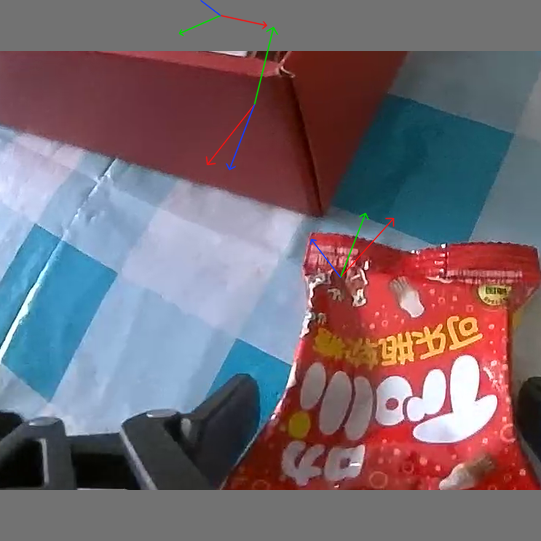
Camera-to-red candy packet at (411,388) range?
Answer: around 0.133 m
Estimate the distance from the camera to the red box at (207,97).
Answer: around 0.147 m
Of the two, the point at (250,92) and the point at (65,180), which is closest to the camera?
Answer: the point at (250,92)
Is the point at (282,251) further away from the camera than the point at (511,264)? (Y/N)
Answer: Y
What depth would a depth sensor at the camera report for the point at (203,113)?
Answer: around 0.156 m
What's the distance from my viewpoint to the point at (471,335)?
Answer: around 0.132 m
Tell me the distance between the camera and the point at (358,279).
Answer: around 0.144 m
